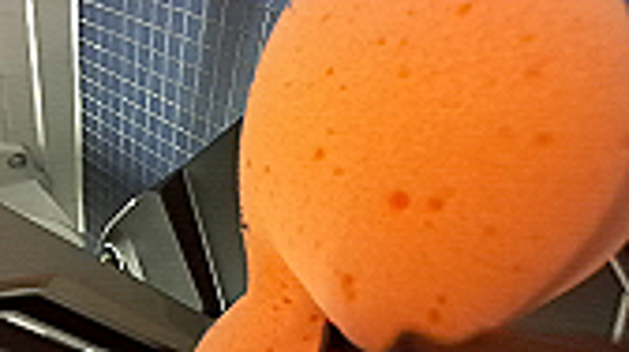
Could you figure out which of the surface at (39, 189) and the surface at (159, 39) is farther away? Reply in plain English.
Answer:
Looks like the surface at (39, 189).
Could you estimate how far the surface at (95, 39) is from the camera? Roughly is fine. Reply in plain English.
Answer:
Maybe 88 cm.
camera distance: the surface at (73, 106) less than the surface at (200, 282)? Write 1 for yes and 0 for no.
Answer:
0
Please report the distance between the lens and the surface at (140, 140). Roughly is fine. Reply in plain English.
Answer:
89 cm or so.
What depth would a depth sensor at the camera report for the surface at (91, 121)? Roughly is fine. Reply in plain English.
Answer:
Depth: 100 cm.
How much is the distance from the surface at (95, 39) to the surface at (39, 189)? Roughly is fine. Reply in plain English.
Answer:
My estimate is 46 cm.
